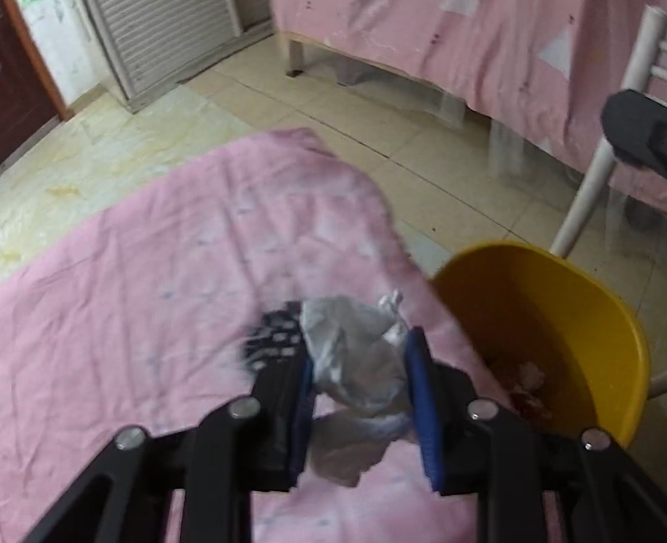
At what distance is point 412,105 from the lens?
137.2 centimetres

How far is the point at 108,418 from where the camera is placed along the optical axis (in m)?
0.171

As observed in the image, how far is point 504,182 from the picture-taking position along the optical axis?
3.898 feet

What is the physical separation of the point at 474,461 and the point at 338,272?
14.0 centimetres

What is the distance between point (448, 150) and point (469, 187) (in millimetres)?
192

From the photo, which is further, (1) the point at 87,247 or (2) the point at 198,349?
(1) the point at 87,247

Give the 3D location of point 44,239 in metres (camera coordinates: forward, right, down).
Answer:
(1.331, -1.299, -0.117)

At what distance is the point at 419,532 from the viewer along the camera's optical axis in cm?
12.5

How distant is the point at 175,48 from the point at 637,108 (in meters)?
2.161

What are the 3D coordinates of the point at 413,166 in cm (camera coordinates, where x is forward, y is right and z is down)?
(127.5, 27.7, -36.5)

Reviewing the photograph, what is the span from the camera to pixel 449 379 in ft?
0.302

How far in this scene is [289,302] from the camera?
0.195 m

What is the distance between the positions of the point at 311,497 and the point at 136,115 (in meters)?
2.084

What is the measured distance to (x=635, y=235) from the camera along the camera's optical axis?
925mm

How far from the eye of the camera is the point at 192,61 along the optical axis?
69.86 inches

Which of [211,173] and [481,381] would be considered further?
[211,173]

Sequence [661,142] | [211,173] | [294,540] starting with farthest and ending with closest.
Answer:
[211,173], [294,540], [661,142]
